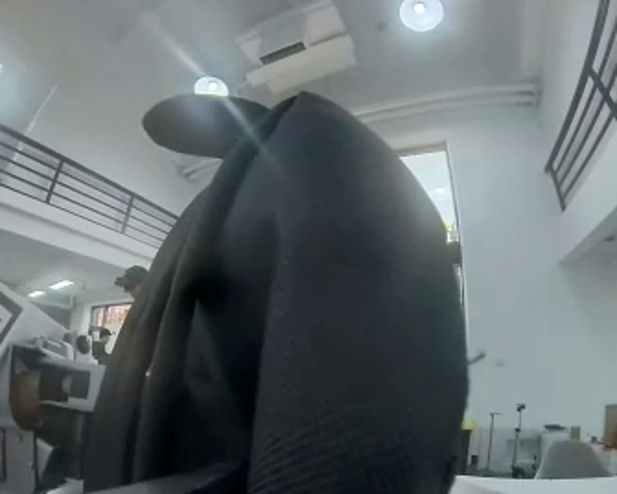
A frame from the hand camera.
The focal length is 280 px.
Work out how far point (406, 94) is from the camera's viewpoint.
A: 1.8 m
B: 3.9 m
B
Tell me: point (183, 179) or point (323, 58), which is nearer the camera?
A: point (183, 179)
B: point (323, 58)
B
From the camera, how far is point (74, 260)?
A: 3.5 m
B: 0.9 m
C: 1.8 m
A
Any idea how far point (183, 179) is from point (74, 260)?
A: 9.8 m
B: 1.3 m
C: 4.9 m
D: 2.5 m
D
